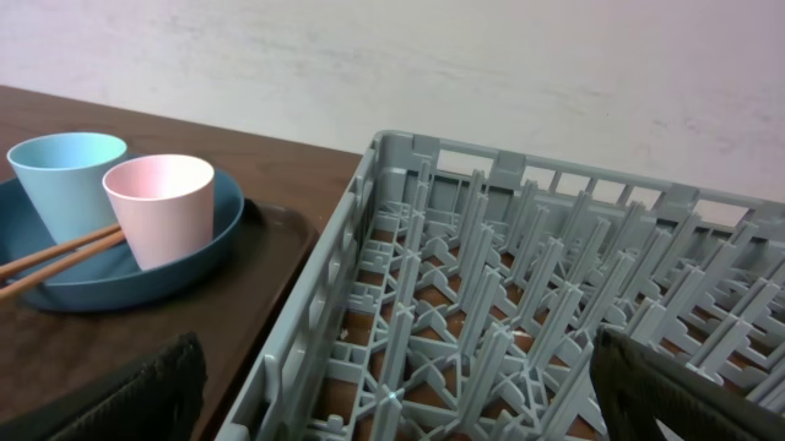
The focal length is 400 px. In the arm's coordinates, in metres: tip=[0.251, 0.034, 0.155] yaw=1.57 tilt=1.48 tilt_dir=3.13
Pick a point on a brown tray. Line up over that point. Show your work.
Brown tray: at (61, 348)
Spot straight below the gripper: below the picture
Gap right in the picture ≈ -0.202 m
Gap up in the picture ≈ 0.120 m
Picture right, in the arm's axes = (cos(yaw), sin(yaw)) = (cos(1.57), sin(1.57)) = (0.001, 1.000)
Picture up, in the arm's axes = (-sin(yaw), cos(yaw)) = (-1.000, 0.001)
Move = gap right × picture right + gap up × picture up = -0.202 × (0.001, 1.000) + 0.120 × (-1.000, 0.001) = (-0.120, -0.202) m
New position = tip + move = (0.251, 0.034) + (-0.120, -0.202) = (0.131, -0.168) m
Distance to move = √((-0.120)² + (-0.202)²) = 0.235 m
Lined up already (within 0.02 m)? 0.235 ≥ 0.02, so no
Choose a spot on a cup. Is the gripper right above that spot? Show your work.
Cup: at (167, 226)
Spot straight below the gripper: below the picture
Gap right in the picture ≈ -0.153 m
Gap up in the picture ≈ 0.183 m
Picture right, in the arm's axes = (cos(yaw), sin(yaw)) = (cos(1.57), sin(1.57)) = (0.001, 1.000)
Picture up, in the arm's axes = (-sin(yaw), cos(yaw)) = (-1.000, 0.001)
Move = gap right × picture right + gap up × picture up = -0.153 × (0.001, 1.000) + 0.183 × (-1.000, 0.001) = (-0.183, -0.153) m
New position = tip + move = (0.251, 0.034) + (-0.183, -0.153) = (0.068, -0.119) m
Distance to move = √((-0.183)² + (-0.153)²) = 0.239 m
Lined up (within 0.02 m)? 0.239 ≥ 0.02, so no
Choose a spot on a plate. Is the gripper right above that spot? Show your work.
Plate: at (104, 283)
Spot straight below the gripper: below the picture
Gap right in the picture ≈ -0.174 m
Gap up in the picture ≈ 0.136 m
Picture right, in the arm's axes = (cos(yaw), sin(yaw)) = (cos(1.57), sin(1.57)) = (0.001, 1.000)
Picture up, in the arm's axes = (-sin(yaw), cos(yaw)) = (-1.000, 0.001)
Move = gap right × picture right + gap up × picture up = -0.174 × (0.001, 1.000) + 0.136 × (-1.000, 0.001) = (-0.136, -0.174) m
New position = tip + move = (0.251, 0.034) + (-0.136, -0.174) = (0.115, -0.140) m
Distance to move = √((-0.136)² + (-0.174)²) = 0.221 m
Lined up (within 0.02 m)? 0.221 ≥ 0.02, so no
